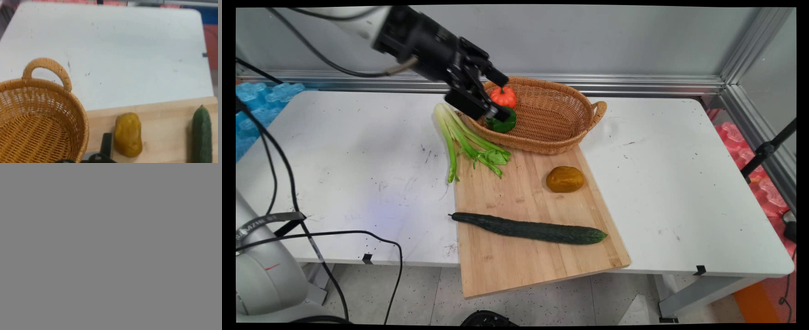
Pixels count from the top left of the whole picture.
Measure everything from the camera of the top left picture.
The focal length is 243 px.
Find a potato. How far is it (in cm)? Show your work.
Location: (128, 134)
Edges: (125, 113), (128, 157)
Size in the image = sqrt((128 - 125)^2 + (157 - 113)^2) = 44 px
Real size: about 8.8 cm
Distance from the camera = focal length * real size / size in the image = 243 * 8.8 / 44 = 48.6 cm
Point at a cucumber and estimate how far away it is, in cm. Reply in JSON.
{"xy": [201, 141], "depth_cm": 46.7}
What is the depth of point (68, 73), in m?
0.627
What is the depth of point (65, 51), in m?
0.674
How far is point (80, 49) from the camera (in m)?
0.681
